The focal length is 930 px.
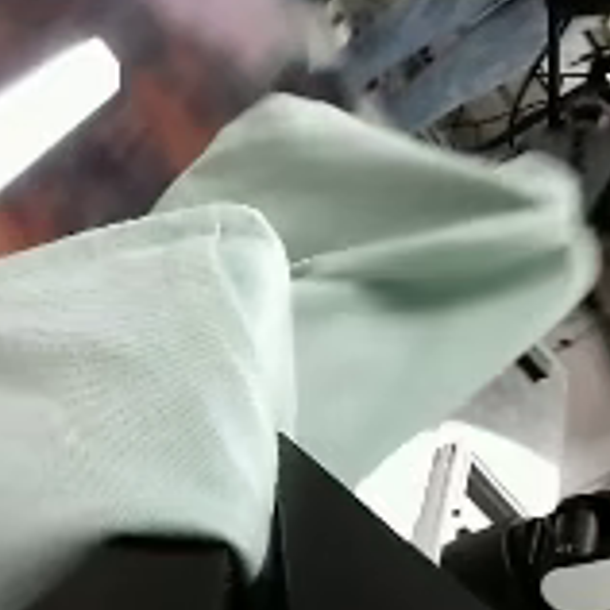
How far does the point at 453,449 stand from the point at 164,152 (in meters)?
0.42

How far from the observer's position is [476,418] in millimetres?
1059

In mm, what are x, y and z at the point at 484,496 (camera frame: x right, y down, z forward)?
(184, 196, 958)

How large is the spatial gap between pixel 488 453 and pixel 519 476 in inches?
2.23

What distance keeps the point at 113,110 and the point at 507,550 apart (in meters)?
0.50

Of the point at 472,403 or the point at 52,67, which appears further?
the point at 472,403

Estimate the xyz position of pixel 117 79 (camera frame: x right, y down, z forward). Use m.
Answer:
(-0.167, -0.202, 0.826)

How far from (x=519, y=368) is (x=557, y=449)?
113mm

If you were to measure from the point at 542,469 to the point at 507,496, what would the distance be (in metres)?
0.14

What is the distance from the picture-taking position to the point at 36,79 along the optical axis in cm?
75.2

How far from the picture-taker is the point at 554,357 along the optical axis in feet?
4.22

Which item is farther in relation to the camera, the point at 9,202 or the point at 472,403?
the point at 472,403

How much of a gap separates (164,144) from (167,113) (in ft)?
0.13

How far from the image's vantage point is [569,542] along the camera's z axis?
0.72 meters

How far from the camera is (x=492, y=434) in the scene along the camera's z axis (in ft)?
3.49

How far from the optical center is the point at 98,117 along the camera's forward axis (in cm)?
78.7

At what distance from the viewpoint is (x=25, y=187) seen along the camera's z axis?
2.269ft

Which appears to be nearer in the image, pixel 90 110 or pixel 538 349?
pixel 90 110

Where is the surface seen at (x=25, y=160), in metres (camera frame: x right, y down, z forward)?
(-0.214, -0.111, 0.702)

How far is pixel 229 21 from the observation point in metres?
1.02

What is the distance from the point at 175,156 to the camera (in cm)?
85.0
